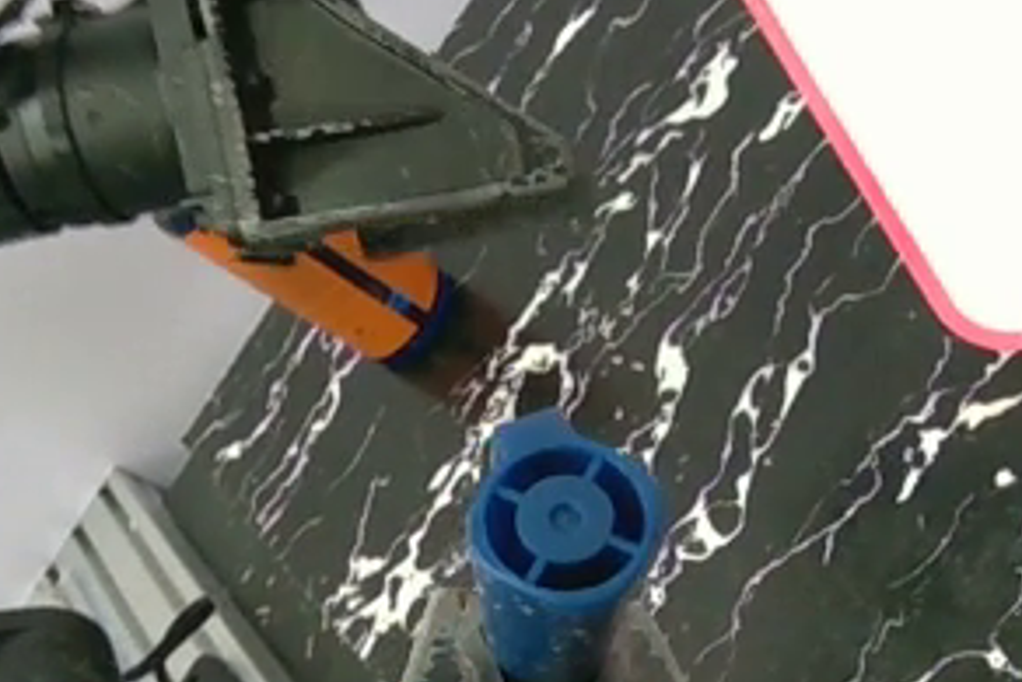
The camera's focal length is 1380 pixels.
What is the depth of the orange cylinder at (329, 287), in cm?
63.1
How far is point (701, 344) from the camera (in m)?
0.533
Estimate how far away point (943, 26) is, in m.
0.401
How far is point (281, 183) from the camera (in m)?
0.342
